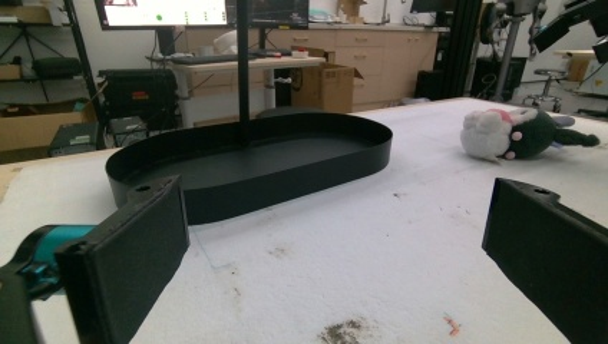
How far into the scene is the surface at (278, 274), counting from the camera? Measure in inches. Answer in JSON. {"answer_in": 7.5}
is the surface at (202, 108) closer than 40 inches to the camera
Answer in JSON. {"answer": false}
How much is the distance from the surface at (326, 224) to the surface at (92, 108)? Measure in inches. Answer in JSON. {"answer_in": 100.9}
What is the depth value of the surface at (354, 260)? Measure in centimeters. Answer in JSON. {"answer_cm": 20.2}
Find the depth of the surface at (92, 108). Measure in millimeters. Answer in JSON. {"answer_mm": 2225}
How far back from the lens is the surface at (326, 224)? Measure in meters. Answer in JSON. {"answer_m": 0.239}
